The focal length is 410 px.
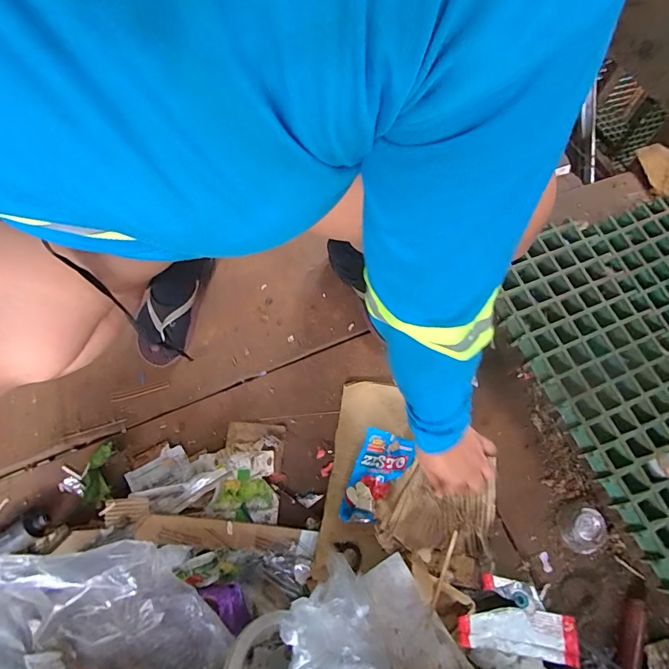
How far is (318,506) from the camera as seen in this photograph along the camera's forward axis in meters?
0.615

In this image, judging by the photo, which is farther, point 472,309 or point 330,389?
point 330,389

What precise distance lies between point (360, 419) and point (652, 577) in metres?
0.472

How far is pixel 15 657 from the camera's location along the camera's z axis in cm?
43.4

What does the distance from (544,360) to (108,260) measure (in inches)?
23.20

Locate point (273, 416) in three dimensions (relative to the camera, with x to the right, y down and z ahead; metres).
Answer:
(-0.098, 0.133, 0.663)

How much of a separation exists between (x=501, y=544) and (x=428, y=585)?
0.137 meters

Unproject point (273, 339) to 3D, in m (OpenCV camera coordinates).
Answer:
(-0.105, 0.010, 0.714)

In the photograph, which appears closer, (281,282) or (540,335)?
(540,335)

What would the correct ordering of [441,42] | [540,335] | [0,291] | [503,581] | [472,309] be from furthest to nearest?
[540,335]
[503,581]
[0,291]
[472,309]
[441,42]

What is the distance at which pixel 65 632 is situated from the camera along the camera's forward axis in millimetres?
452

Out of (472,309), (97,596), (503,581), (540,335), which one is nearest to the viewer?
(472,309)

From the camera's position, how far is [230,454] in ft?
2.088

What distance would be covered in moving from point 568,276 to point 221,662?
75.4 cm

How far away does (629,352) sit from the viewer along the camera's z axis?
633 mm

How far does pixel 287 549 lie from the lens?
583 millimetres

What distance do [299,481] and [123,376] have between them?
0.339 m

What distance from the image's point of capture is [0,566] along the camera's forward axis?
43.8 centimetres

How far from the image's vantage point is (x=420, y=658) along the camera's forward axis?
1.675ft

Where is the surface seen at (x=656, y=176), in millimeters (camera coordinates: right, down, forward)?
(645, -316, 813)

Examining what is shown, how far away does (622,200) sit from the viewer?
2.548ft

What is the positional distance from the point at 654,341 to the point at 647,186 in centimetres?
35.8

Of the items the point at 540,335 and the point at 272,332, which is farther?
the point at 272,332
